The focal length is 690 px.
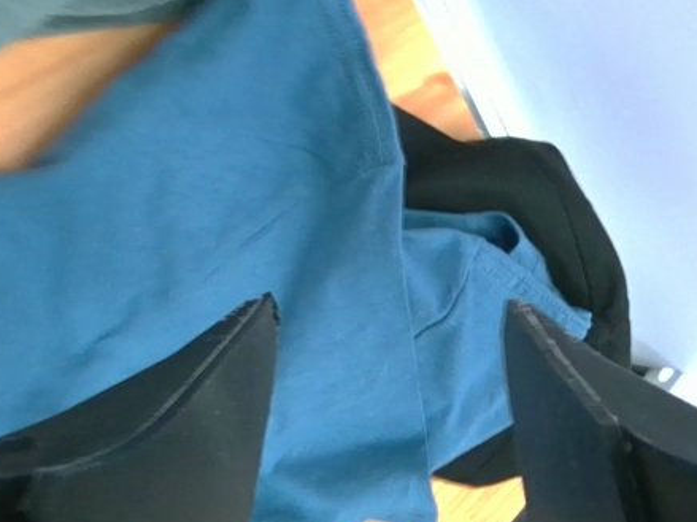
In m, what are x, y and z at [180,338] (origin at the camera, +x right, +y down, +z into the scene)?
(-0.069, 0.032, 0.291)

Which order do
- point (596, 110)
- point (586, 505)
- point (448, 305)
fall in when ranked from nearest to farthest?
point (586, 505)
point (448, 305)
point (596, 110)

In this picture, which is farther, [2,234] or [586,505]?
[2,234]

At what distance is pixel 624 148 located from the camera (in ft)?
1.314

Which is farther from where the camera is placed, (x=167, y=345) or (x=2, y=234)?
(x=167, y=345)

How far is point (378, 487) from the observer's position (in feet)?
0.992

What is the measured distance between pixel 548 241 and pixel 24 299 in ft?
0.756

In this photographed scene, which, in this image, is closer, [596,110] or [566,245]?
[566,245]

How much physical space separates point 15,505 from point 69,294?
242 mm

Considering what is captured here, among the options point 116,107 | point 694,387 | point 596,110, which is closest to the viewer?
point 116,107

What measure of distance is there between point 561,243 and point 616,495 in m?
0.267

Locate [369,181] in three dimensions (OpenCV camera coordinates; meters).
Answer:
(0.009, -0.032, 0.273)

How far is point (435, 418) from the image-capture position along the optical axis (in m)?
0.299

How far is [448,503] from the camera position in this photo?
0.404 meters

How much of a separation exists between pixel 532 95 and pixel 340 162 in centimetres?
19.1

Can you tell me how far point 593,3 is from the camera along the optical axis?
0.353m

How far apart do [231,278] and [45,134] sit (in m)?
0.097

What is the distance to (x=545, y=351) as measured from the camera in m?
0.109

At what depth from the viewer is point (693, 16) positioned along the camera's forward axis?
32.2 centimetres

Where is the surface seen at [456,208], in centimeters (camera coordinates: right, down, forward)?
(5.1, -2.5, 31.8)

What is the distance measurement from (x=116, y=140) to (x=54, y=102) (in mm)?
45

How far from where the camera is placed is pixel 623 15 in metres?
0.346

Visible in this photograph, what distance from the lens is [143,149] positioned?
26.8 centimetres
